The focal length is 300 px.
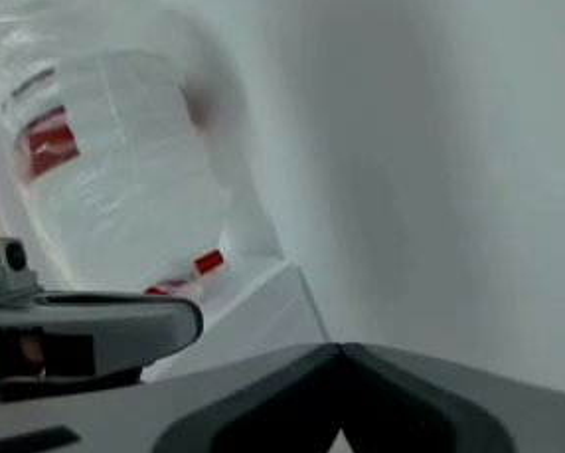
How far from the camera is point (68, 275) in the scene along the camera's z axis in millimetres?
297

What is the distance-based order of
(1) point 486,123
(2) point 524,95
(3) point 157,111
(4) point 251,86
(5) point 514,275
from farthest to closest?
(4) point 251,86 > (3) point 157,111 > (5) point 514,275 > (1) point 486,123 > (2) point 524,95

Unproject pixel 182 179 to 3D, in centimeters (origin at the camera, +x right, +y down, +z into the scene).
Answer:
(-12.1, -5.5, 35.5)

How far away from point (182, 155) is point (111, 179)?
3.44 inches

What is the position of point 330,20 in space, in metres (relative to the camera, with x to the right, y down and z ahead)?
(0.045, -0.218, 0.271)

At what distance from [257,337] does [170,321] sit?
0.267 m

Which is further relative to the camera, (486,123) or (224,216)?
(224,216)

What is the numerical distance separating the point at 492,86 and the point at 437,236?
6.52 inches

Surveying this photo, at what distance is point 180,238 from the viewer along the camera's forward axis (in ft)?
1.168

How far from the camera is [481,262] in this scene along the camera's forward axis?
0.906 feet

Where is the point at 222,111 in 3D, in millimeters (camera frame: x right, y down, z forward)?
(-91, -165, 418)

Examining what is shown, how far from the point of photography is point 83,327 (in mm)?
114

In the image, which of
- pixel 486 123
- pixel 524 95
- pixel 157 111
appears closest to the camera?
pixel 524 95

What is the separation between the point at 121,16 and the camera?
0.896 feet

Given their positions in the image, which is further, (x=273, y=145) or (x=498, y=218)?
(x=273, y=145)

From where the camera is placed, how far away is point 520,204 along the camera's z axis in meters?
0.229

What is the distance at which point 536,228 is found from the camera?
0.226 m

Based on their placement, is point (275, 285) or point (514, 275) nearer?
point (514, 275)

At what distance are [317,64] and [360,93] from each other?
0.206 feet

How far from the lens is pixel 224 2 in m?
0.339

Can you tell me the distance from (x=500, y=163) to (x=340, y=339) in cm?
35.5

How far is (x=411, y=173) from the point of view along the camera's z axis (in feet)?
0.943
